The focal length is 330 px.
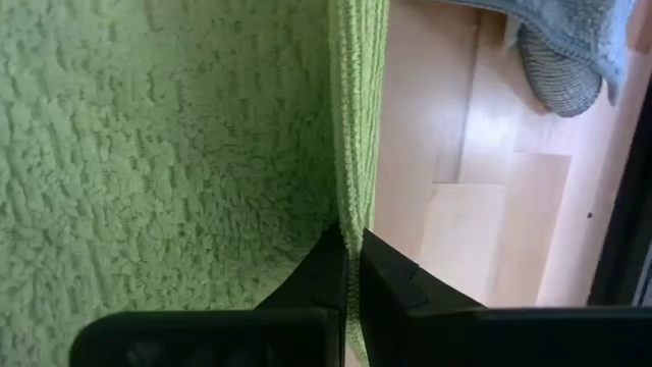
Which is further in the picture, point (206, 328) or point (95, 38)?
point (95, 38)

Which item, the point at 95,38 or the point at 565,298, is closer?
the point at 95,38

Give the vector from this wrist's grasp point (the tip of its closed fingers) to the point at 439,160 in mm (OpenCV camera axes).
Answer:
(30, -27, 12)

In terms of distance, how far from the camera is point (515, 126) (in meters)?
0.134

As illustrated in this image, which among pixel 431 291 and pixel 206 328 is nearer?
pixel 206 328

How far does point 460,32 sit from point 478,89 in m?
0.022

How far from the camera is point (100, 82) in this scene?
0.074 m

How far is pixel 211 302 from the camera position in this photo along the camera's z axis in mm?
96

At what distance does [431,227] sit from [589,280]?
5.34 inches

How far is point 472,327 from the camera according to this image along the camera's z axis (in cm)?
3.8

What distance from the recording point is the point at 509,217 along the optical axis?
5.72 inches

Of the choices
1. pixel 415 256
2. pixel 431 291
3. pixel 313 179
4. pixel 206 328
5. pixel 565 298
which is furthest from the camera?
pixel 565 298

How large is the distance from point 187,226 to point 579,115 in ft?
0.560

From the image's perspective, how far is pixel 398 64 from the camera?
0.343ft

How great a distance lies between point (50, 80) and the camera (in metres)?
0.070

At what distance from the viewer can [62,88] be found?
7.2 centimetres

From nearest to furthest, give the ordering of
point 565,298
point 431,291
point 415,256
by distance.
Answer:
point 431,291 < point 415,256 < point 565,298

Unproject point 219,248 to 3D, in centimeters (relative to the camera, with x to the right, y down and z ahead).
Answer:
(-3.1, 1.8, 9.5)

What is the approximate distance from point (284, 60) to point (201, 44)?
2.1 cm

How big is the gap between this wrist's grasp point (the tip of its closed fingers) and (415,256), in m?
0.030

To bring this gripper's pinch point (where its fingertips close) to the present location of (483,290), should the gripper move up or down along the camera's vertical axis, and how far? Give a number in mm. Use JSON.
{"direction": "down", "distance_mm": 29}

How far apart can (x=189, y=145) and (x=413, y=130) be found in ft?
0.233

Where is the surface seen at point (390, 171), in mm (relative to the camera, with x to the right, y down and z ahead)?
(21, -4, 113)

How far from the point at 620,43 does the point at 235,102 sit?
0.136 m

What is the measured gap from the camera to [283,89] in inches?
3.58

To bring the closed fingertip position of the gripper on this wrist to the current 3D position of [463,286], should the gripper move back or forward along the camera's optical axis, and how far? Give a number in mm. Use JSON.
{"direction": "forward", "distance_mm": 33}

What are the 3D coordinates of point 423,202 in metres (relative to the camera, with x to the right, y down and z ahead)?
(0.035, 0.006, 0.122)
